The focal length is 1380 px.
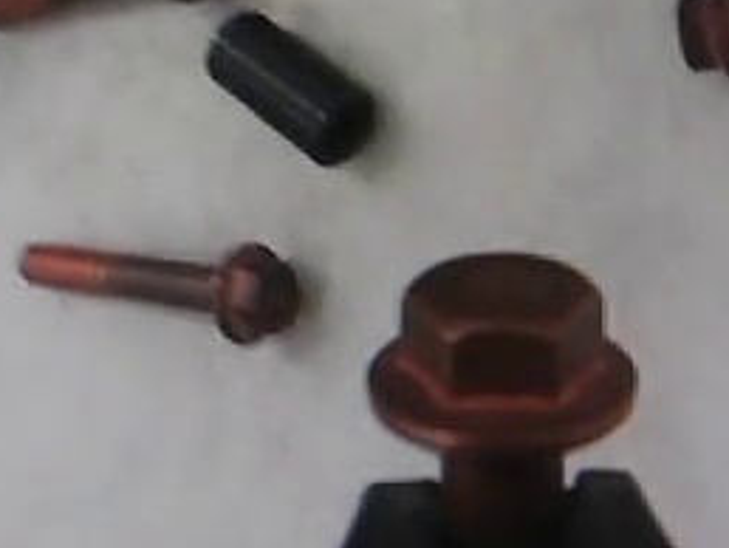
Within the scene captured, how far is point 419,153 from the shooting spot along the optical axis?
0.29 metres

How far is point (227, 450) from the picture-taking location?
0.31 metres

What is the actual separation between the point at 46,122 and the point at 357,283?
3.75 inches

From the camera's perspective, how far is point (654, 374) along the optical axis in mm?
262

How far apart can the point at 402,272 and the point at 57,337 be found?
95 mm

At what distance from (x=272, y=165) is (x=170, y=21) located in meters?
0.04

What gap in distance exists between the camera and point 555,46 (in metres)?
0.27

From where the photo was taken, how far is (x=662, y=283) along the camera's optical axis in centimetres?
26.1

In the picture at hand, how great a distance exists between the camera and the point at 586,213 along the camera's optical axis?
0.882 ft

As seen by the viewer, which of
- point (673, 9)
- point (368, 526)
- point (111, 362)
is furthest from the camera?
point (111, 362)

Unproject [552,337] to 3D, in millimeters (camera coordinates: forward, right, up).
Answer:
(96, 13, -4)

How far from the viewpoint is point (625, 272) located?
10.43 inches

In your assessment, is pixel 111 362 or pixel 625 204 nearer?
pixel 625 204

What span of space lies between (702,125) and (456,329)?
0.567 ft

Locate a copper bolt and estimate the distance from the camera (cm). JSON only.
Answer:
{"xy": [501, 360], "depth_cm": 9.6}

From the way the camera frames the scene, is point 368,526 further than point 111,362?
No

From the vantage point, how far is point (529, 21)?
0.28 metres

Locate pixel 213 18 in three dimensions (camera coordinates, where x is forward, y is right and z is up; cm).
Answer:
(31.5, -3.4, 5.8)
